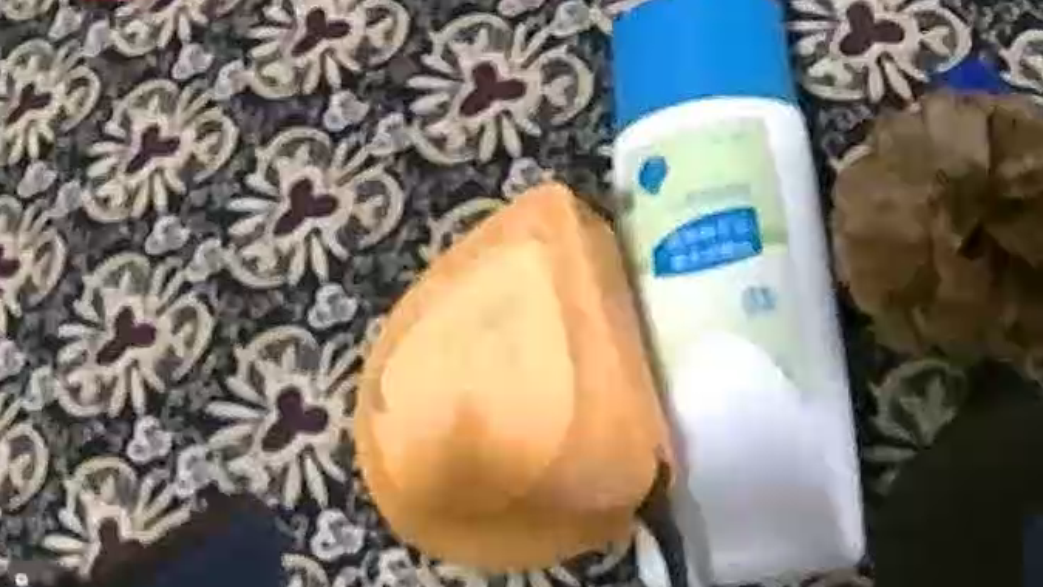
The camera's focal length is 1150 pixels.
Prompt: If the orange wedge and the blue cap near (703, 54) traded places in a tray, with the orange wedge moving to where the blue cap near (703, 54) is, which way in the image would the orange wedge move, left or right?
a. left
b. right
Response: b

Prompt: If a pointer landed on the orange wedge when it was meant for the pine cone, which direction would correct it, right or left?
a. right
b. left
Response: a

Prompt: To guide a person at the camera from the blue cap near (703, 54) to the pine cone, do I say go right or left?
a. left
b. right
Response: b

